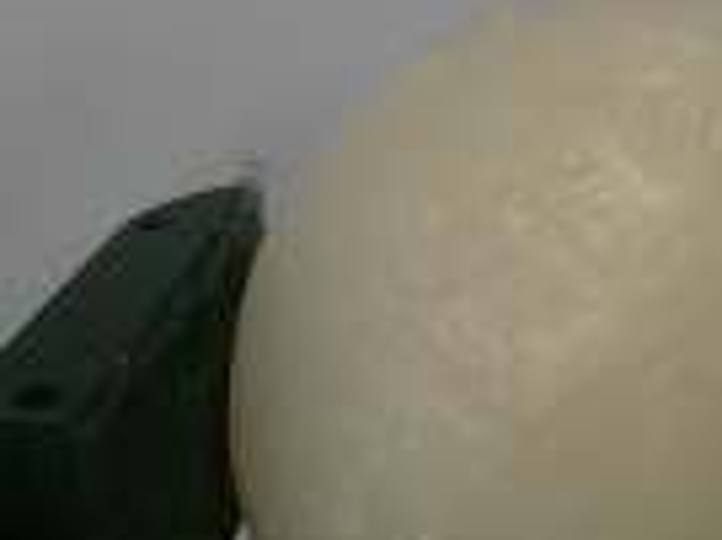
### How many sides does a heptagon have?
A heptagon has seven sides.

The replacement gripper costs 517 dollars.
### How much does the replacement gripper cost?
The replacement gripper costs 517 dollars.

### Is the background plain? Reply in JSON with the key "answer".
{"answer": "yes"}

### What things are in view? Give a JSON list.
["rounded cream object", "dark gripper finger", "plain grey surface"]

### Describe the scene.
A large, rounded, cream-coloured object fills the right side of the view. A dark, greenish-black gripper finger comes in from the left, its tip next to the object's edge. Behind them is a plain grey surface.

### Give the 3D distance separating the spot at pixel column 173, row 61 and the smooth cream-white ball at column 681, row 398.
95 mm

